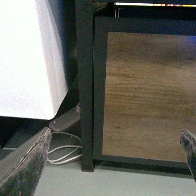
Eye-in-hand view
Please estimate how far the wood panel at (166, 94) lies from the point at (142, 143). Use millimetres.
Approx. 188 mm.
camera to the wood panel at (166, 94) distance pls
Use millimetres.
Approx. 403 mm.
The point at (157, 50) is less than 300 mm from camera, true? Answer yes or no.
No.
